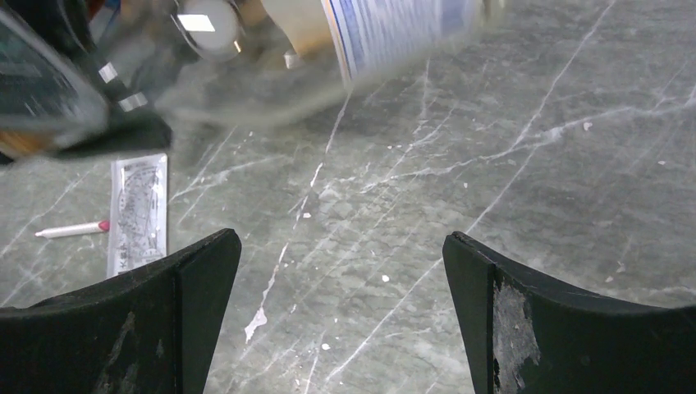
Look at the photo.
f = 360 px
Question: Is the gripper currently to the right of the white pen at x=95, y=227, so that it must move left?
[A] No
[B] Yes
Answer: [B] Yes

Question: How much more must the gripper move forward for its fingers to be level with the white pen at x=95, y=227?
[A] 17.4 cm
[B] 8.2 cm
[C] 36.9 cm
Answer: [A] 17.4 cm

